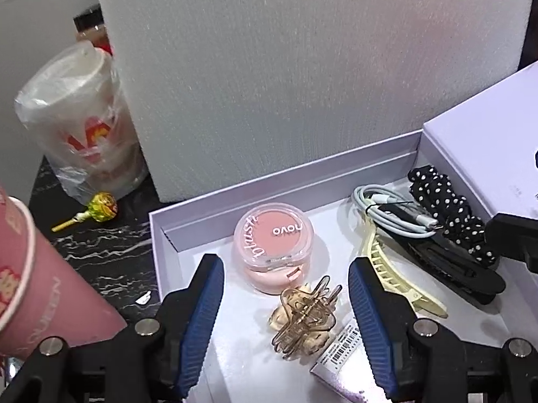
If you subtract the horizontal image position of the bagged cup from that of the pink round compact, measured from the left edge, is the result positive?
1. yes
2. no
1
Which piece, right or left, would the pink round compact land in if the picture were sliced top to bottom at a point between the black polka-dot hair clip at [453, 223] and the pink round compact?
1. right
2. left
2
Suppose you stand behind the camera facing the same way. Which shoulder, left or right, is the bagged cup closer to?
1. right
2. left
2
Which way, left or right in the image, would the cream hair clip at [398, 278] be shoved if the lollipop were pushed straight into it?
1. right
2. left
1
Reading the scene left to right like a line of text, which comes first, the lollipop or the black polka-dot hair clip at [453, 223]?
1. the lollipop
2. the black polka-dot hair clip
1
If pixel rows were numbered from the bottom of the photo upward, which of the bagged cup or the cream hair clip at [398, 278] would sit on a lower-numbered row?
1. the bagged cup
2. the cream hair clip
2
